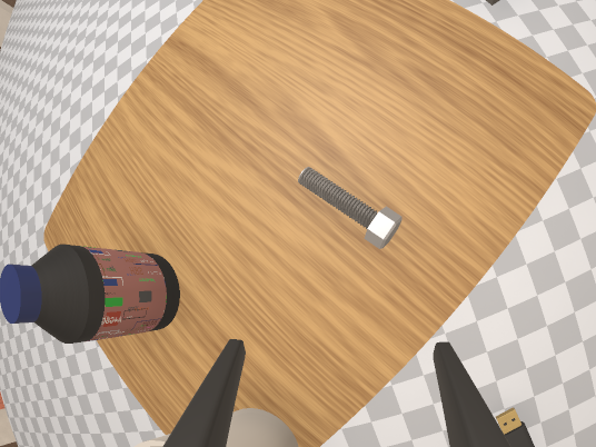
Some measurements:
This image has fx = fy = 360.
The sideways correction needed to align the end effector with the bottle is 0.129 m left.
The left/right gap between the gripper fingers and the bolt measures 0.007 m right.
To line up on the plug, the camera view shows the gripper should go down.
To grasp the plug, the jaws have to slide right.
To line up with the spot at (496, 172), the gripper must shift right.
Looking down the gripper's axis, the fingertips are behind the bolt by 0.088 m.
